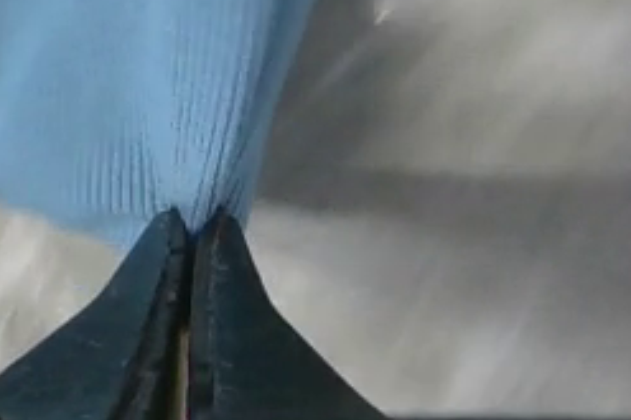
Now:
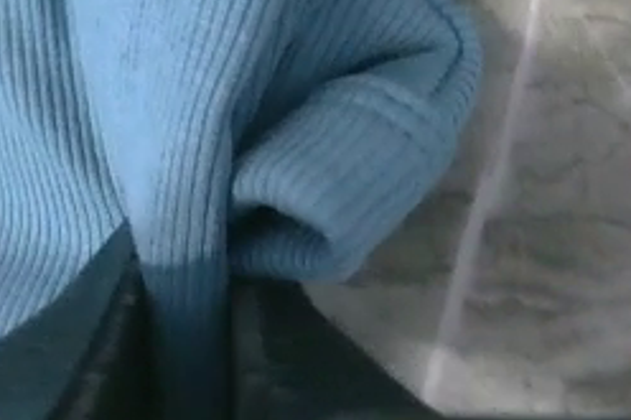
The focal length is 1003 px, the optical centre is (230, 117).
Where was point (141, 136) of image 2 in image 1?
moved
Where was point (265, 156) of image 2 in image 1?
moved
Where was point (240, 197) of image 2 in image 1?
moved
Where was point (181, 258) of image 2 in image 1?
moved
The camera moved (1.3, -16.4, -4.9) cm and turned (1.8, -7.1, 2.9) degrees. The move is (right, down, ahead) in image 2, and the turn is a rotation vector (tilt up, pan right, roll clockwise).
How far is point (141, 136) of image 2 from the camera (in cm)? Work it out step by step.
Match in image 1: it moved, so can't triangulate
Depth by eye ≈ 11.9 cm
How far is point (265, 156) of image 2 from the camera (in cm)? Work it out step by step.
Match in image 1: it moved, so can't triangulate
Depth by eye ≈ 11.5 cm
